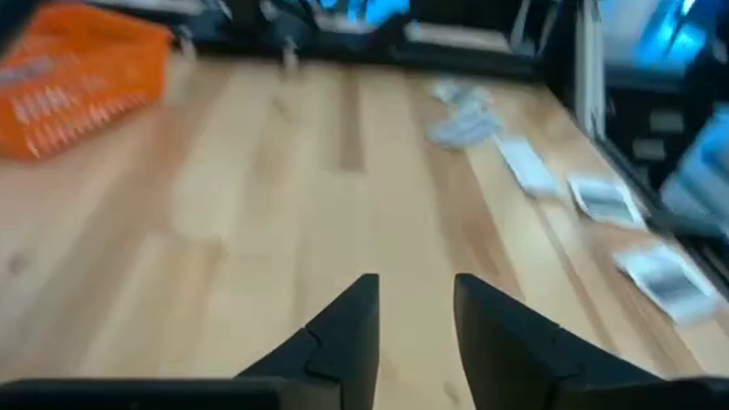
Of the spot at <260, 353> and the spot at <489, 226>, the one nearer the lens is the spot at <260, 353>.
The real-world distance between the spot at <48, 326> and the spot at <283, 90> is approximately 303 mm.
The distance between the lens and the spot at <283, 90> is 445 mm.
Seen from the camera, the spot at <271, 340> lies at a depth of 216 mm.
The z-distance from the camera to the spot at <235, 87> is 437 mm.
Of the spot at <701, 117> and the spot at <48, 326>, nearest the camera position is the spot at <48, 326>.
